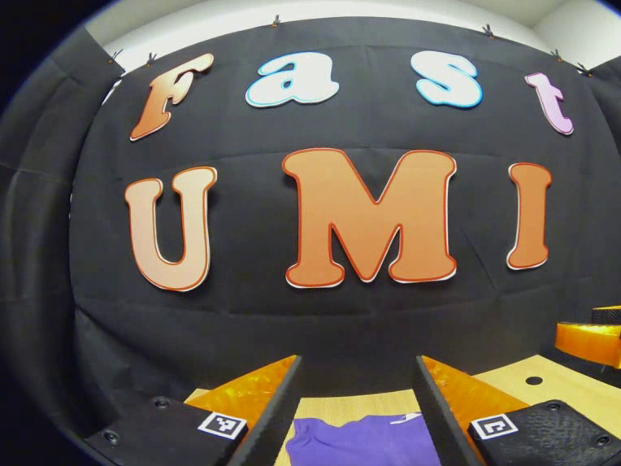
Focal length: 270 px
> Give me the range from the camera to point (409, 260).
A) 52.3 centimetres B) 416.8 centimetres C) 104.5 centimetres D) 208.7 centimetres
A) 52.3 centimetres
> The black cloth wall located at (358, 330) is how far from the camera?
A) 26.9 centimetres B) 245.7 centimetres C) 117.5 centimetres D) 56.2 centimetres
D) 56.2 centimetres
> Compared with point (245, 385), is point (184, 171) farther from the camera?
A) Yes B) No
A) Yes
> Estimate how far from the lens point (163, 106) is.
A) 102.0 centimetres B) 64.5 centimetres C) 161.3 centimetres D) 40.8 centimetres
B) 64.5 centimetres
